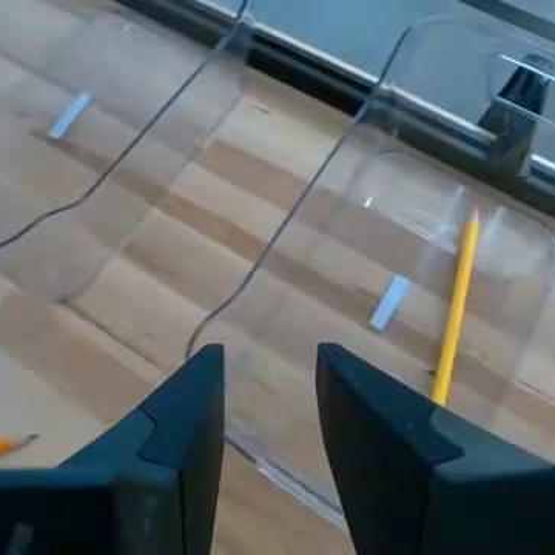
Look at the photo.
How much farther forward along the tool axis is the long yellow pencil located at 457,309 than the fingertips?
19.8 cm
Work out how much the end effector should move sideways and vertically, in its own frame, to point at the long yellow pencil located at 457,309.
Right 13.5 cm, then down 7.5 cm
